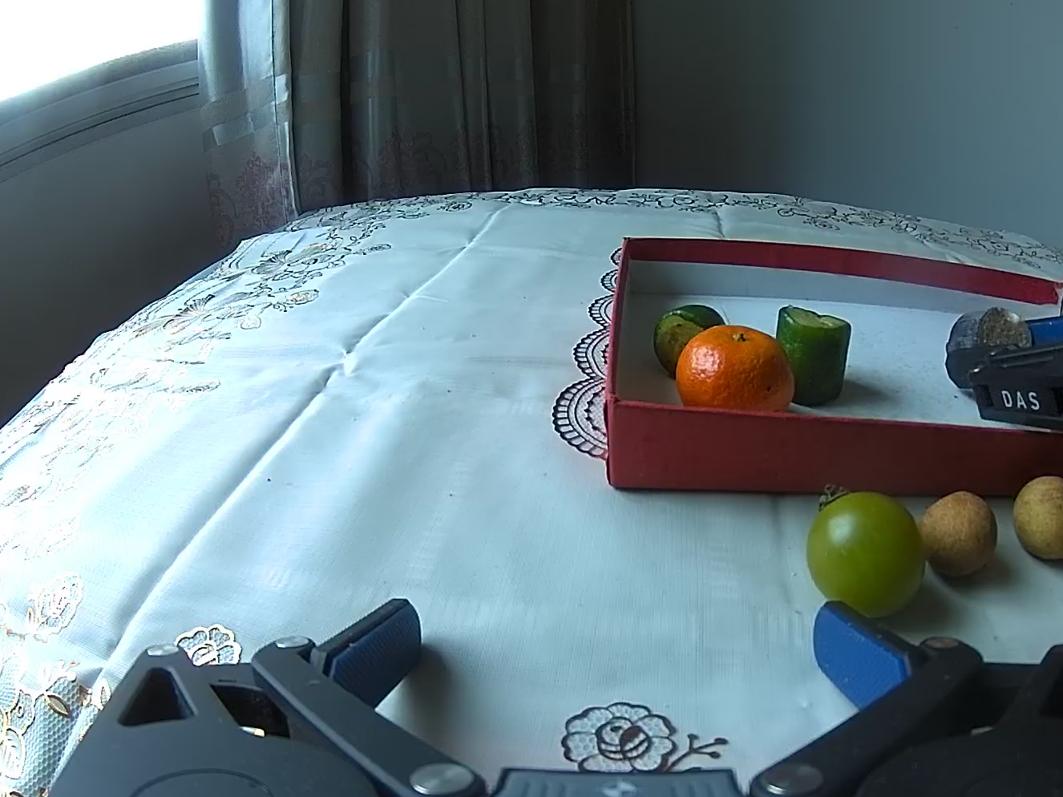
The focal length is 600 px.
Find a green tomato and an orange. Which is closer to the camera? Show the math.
Green tomato: pixel (864, 542), depth ≈ 14.7 cm
Orange: pixel (730, 368), depth ≈ 20.9 cm
Compare the depths: 14.7 < 20.9
Closer: green tomato
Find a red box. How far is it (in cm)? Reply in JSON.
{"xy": [899, 430], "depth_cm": 18.0}
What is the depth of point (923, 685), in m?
0.080
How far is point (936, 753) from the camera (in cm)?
6.0
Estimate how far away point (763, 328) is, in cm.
30.9
